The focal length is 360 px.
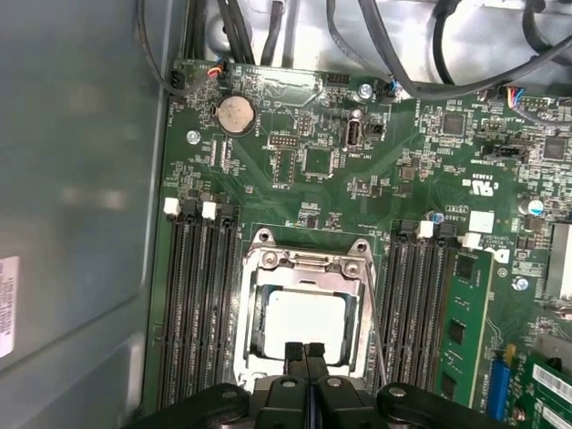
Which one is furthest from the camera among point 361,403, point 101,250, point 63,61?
point 101,250

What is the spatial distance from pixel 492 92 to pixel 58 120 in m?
0.21

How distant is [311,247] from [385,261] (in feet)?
0.14

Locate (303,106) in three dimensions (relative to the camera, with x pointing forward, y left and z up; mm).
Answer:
(205, -10, 61)

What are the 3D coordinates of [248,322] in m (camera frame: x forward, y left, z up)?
(0.208, 0.022, -0.062)

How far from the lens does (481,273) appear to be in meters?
0.18

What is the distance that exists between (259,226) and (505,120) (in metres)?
0.15

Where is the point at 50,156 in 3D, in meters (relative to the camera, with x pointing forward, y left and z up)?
(0.117, 0.077, 0.019)

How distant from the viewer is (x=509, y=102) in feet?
0.61

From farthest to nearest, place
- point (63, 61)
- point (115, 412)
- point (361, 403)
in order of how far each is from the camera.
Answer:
point (115, 412) > point (63, 61) > point (361, 403)

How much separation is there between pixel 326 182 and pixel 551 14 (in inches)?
6.65

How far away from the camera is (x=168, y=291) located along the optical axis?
0.21m

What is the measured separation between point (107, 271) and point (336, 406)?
119mm

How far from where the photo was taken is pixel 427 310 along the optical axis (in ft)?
0.66

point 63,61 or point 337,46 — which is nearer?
point 63,61

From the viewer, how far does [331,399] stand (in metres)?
0.10

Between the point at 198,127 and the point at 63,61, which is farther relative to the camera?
the point at 198,127

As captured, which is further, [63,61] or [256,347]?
[256,347]

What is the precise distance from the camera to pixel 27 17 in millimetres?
102

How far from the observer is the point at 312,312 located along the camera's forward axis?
200 mm

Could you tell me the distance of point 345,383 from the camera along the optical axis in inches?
4.41

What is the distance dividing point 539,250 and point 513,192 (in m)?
0.04

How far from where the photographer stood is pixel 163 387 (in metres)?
0.21
